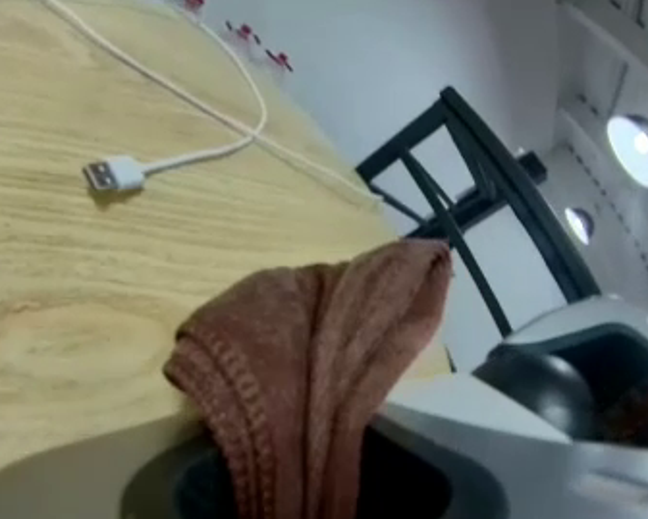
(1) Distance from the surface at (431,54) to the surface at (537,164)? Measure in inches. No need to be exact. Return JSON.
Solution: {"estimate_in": 48}
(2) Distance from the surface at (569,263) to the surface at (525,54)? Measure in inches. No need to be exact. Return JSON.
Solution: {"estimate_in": 110}
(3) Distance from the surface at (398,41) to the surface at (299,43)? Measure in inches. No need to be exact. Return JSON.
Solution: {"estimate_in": 29}
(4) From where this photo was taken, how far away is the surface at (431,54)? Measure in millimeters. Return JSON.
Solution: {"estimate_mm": 1938}
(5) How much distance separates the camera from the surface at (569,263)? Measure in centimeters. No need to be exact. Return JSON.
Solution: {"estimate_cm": 54}
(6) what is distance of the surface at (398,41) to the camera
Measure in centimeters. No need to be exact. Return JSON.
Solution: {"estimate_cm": 178}
